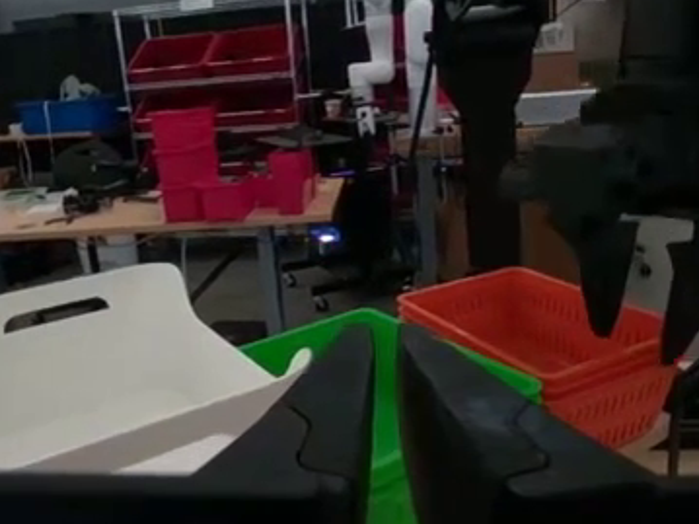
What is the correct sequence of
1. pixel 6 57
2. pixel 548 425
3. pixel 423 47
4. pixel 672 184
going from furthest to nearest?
1. pixel 6 57
2. pixel 423 47
3. pixel 672 184
4. pixel 548 425

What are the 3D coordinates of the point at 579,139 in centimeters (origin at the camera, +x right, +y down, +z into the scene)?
(11.2, -6.0, 30.9)

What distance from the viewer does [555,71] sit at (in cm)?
222.1

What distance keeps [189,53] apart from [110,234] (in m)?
1.95

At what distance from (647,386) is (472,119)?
271 mm

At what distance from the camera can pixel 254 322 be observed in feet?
9.29

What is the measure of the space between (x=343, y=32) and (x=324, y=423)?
3692mm

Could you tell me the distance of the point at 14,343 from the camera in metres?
0.35

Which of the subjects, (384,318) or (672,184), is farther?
(384,318)

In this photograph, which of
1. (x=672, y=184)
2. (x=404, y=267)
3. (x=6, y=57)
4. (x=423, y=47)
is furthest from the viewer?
(x=6, y=57)

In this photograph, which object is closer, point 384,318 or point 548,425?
point 548,425

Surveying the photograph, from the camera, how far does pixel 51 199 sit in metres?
2.64

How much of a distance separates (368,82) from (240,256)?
2.04 metres

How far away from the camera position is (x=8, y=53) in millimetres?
4588

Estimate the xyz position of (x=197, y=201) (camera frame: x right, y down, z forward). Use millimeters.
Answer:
(-511, -203, 2105)

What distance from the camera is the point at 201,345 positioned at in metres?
0.36

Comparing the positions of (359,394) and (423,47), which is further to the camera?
(423,47)

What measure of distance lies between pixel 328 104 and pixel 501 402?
351.1 centimetres

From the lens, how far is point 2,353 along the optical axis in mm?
345

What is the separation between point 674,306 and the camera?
0.33 m

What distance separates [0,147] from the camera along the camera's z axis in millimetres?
4379

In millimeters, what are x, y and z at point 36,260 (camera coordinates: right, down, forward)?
(-1925, -12, 3814)

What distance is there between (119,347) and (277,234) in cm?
211.7
